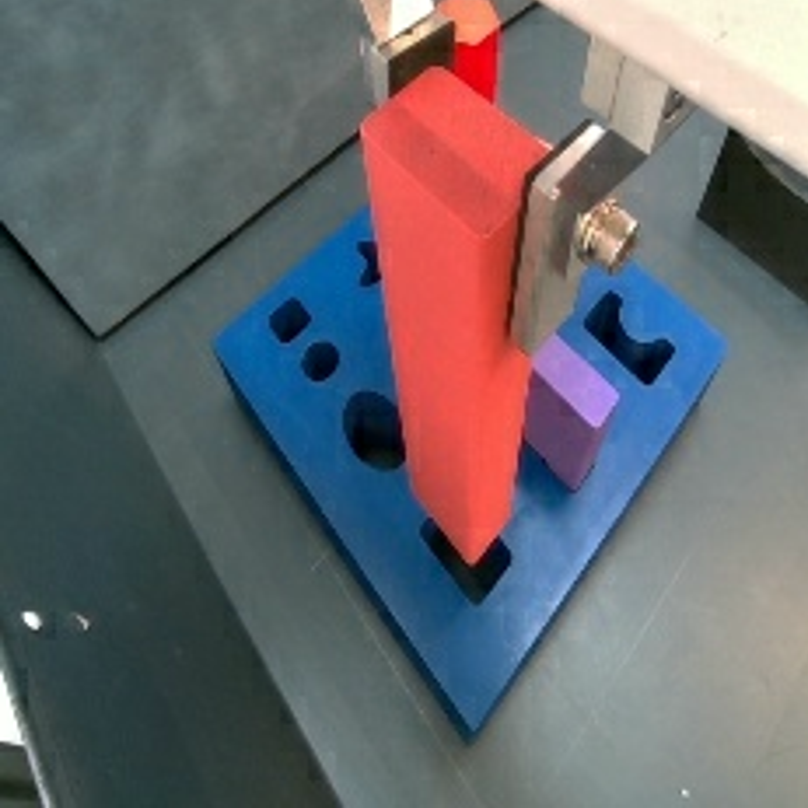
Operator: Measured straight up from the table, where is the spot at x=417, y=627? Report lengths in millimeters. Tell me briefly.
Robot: Its height is 49 millimeters.
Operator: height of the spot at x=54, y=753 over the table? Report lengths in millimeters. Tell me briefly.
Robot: It's 139 millimeters up.
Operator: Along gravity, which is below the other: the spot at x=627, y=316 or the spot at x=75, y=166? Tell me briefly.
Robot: It's the spot at x=627, y=316.
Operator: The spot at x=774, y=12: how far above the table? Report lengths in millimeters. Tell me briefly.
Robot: It's 288 millimeters up.
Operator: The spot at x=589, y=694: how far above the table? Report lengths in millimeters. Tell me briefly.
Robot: Its height is 0 millimeters.
